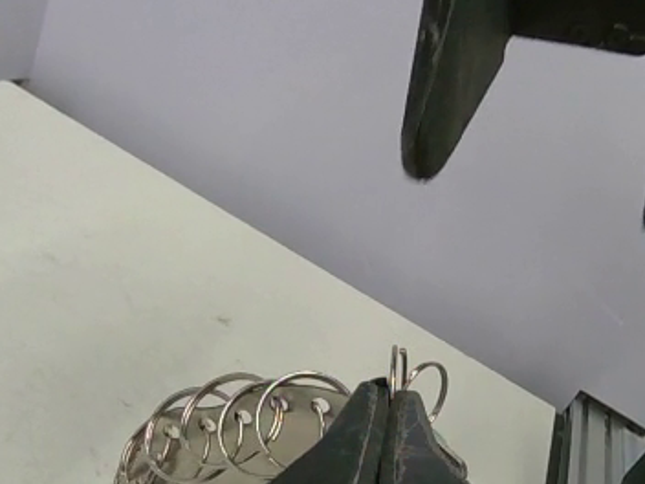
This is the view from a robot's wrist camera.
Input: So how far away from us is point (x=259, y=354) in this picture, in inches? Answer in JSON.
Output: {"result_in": 24.0}
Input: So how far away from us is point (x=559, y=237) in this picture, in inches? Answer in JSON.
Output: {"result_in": 29.3}
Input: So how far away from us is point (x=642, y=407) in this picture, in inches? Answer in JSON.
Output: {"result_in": 29.9}
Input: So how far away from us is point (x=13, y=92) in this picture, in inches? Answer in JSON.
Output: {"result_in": 33.2}
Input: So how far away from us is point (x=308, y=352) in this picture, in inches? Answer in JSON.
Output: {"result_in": 25.3}
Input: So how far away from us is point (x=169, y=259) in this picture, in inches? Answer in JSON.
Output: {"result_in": 26.9}
